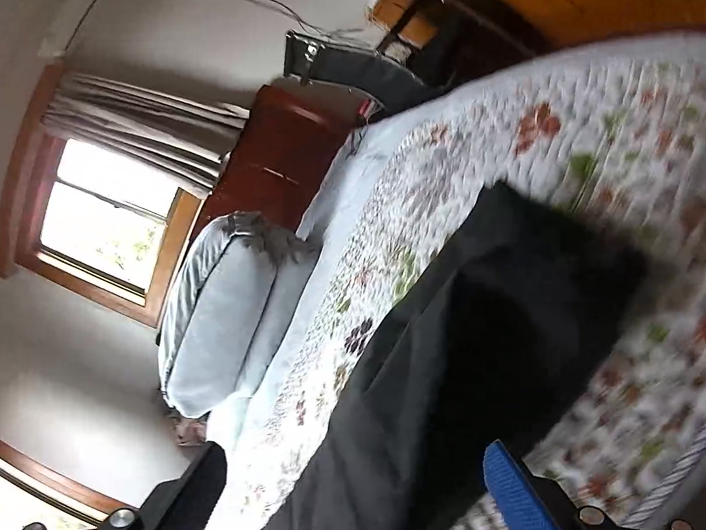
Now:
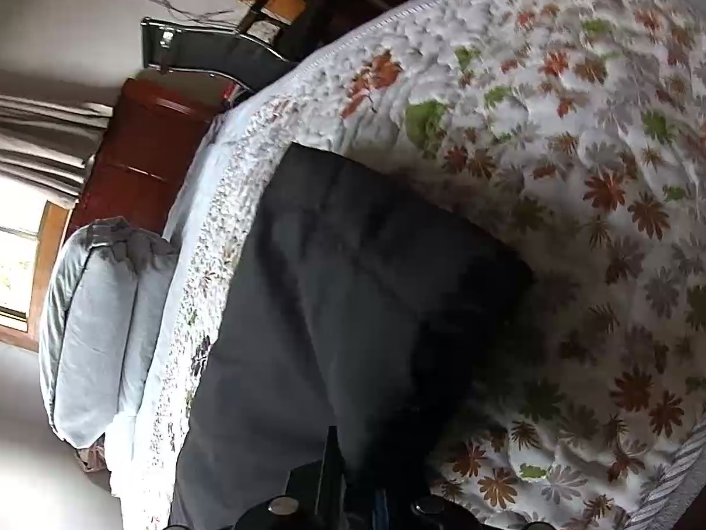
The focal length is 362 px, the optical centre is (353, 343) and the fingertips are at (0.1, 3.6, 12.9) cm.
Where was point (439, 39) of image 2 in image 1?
[587, 102]
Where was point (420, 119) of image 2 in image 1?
[580, 166]
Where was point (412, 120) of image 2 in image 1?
[574, 166]
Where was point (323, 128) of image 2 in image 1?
[499, 159]
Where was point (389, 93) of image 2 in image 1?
[555, 141]
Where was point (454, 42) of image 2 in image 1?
[599, 107]
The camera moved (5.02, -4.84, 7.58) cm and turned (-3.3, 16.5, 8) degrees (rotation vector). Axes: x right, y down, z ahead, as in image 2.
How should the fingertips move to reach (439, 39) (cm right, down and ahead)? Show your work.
Match in image 1: (587, 102)
Lens distortion: too large to triangulate
Estimated depth ≈ 16.1 cm
Right of the camera ≈ 5.4 cm
Down from the camera ≈ -19.1 cm
From the fingertips = (right, down, depth) − fingertips = (5.4, -19.1, 16.1) − (0.1, 3.6, 12.9) = (5.3, -22.7, 3.2) cm
Would closing now pinch that exact spot? no
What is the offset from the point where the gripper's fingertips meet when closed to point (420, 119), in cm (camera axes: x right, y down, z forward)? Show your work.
Match in image 1: (580, 166)
Lens distortion: too large to triangulate
Estimated depth ≈ 15.5 cm
Right of the camera ≈ 3.4 cm
Down from the camera ≈ -11.3 cm
From the fingertips = (right, down, depth) − fingertips = (3.4, -11.3, 15.5) − (0.1, 3.6, 12.9) = (3.3, -14.9, 2.6) cm
Would closing now pinch that exact spot? no
